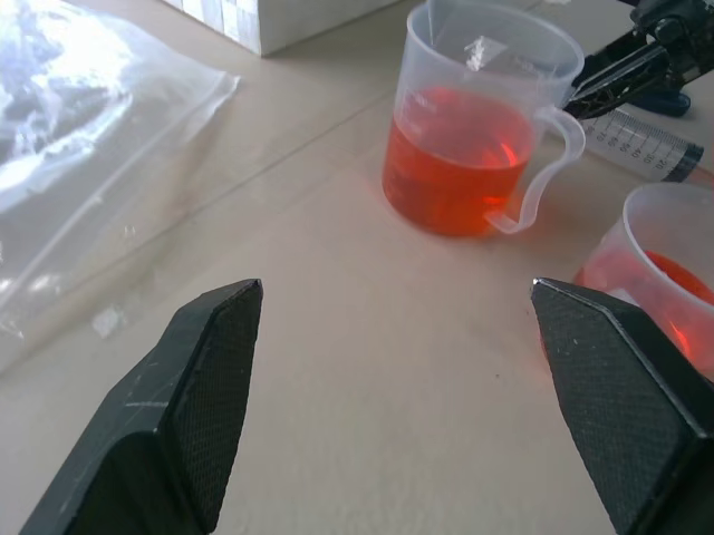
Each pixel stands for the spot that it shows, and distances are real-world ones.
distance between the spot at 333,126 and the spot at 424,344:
178 mm
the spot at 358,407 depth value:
190 mm
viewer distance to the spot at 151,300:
209 mm
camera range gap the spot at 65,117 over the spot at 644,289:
81 mm
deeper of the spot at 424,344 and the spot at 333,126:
the spot at 333,126
